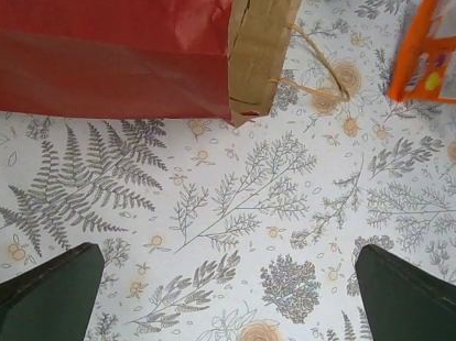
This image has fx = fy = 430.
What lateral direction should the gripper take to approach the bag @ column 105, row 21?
left

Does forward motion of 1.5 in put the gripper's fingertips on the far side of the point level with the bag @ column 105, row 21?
no

